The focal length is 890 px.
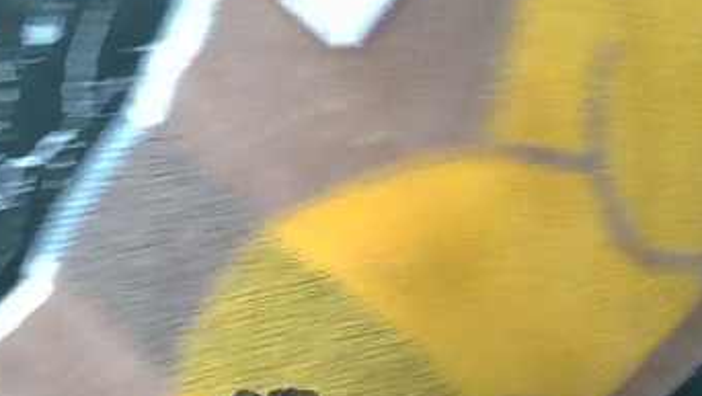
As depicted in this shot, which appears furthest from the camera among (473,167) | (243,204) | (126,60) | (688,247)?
(126,60)

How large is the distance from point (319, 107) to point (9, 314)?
4.28 inches

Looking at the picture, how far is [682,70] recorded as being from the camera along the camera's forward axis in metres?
0.162

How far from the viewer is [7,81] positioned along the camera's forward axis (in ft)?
0.841

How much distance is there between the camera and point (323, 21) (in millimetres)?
193

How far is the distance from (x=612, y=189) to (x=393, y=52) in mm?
53

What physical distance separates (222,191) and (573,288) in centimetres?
8.3

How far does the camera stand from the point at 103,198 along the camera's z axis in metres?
0.221

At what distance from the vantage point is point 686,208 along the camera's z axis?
16.0 centimetres

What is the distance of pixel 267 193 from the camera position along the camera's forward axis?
7.93 inches

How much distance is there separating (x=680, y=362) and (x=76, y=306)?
146 mm

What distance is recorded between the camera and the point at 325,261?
0.639ft

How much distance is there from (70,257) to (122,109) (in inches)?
1.66

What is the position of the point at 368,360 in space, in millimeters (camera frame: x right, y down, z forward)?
(4, 35, 189)

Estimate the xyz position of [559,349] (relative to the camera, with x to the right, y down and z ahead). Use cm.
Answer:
(4.0, 3.0, 17.1)

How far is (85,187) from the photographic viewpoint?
0.733ft

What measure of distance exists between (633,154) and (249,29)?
87 millimetres

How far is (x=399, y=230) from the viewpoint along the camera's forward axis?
18.8 centimetres

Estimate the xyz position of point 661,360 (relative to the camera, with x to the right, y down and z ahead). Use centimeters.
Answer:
(5.7, 3.0, 16.4)

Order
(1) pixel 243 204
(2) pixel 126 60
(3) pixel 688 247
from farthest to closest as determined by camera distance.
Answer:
(2) pixel 126 60 > (1) pixel 243 204 > (3) pixel 688 247

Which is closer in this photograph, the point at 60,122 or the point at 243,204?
the point at 243,204

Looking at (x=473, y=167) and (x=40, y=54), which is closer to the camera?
(x=473, y=167)
